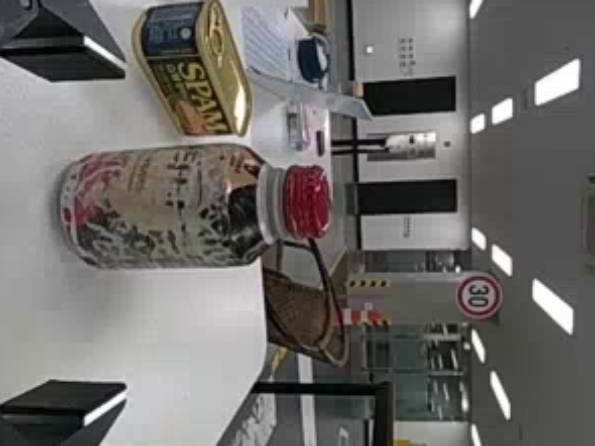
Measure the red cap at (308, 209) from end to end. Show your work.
True size ≈ 3.4 cm
Edges: (308, 168), (308, 237)
Size in the image = 237 − 168 = 69 px
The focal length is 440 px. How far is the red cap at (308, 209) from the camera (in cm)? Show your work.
Distance = focal length × true size / size in the image = 440 × 3.4 / 69 = 21.7 cm
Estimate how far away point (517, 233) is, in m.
5.988
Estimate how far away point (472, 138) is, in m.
8.976
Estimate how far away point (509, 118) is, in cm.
626.5
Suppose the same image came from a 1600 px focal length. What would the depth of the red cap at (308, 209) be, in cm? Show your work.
Distance = focal length × true size / size in the image = 1600 × 3.4 / 69 = 78.8 cm
